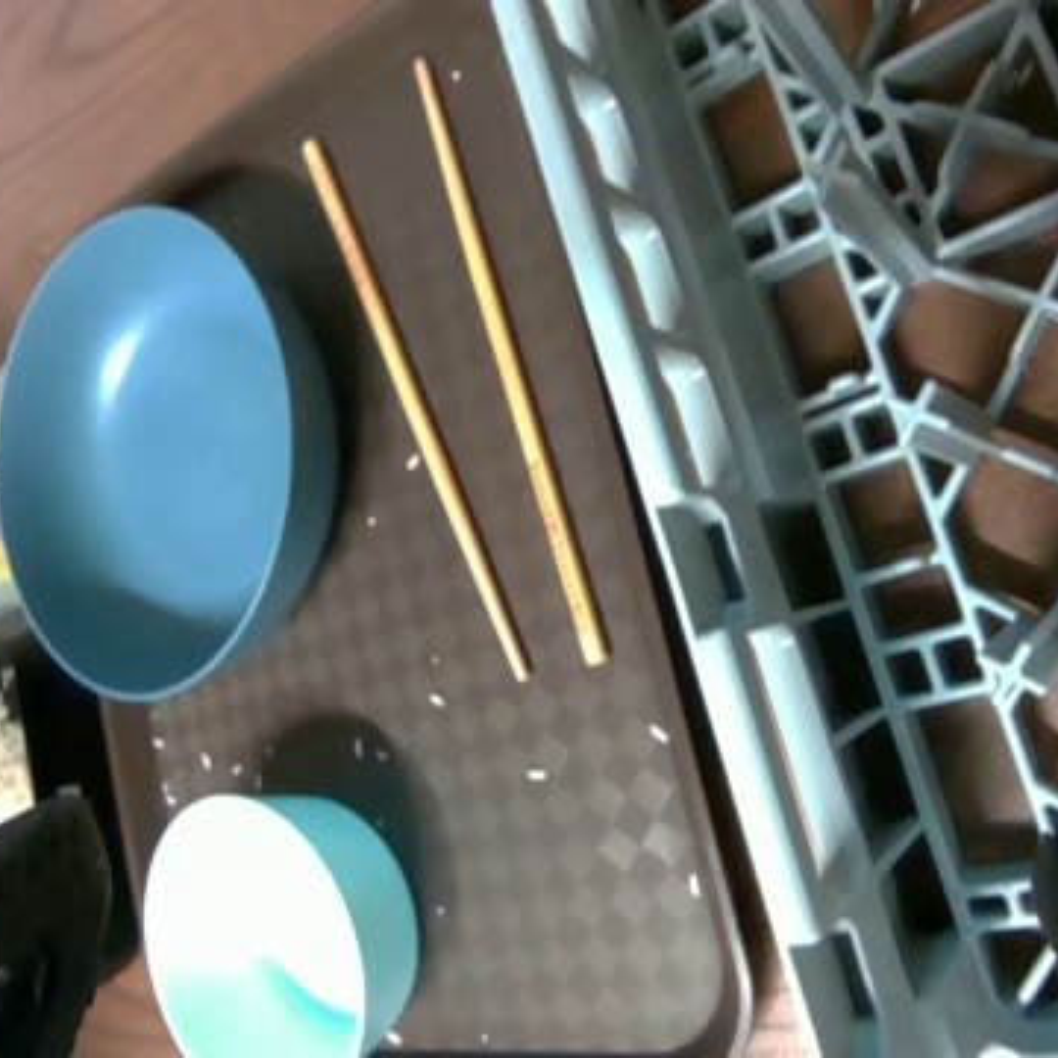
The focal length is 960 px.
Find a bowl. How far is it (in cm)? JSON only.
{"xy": [166, 412], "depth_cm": 44.6}
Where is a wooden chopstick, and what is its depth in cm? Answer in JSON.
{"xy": [412, 401], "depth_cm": 36.6}
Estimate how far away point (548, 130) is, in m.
0.223
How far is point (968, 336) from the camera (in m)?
0.263
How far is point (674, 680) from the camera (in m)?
0.312
